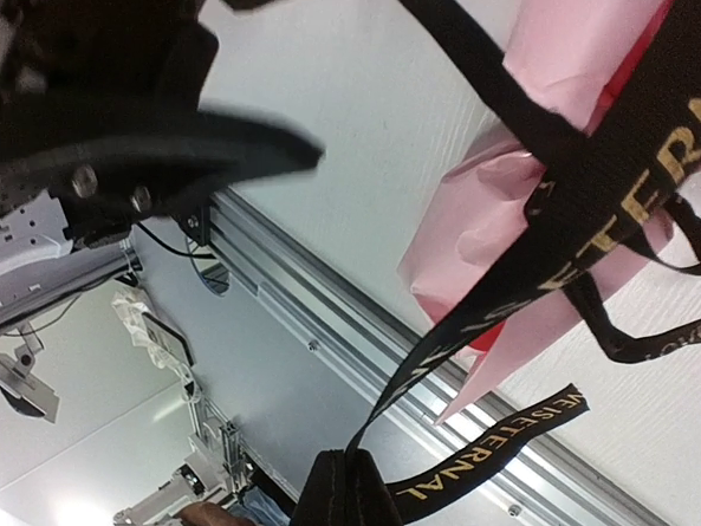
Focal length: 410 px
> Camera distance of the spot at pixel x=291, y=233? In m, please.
0.365 meters
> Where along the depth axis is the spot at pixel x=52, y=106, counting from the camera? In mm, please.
69 millimeters
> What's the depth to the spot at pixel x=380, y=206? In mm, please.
283 millimeters
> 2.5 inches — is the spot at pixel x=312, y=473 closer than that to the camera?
no
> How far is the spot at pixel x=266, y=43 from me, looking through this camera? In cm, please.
28.8 centimeters
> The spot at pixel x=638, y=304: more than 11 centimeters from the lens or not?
yes
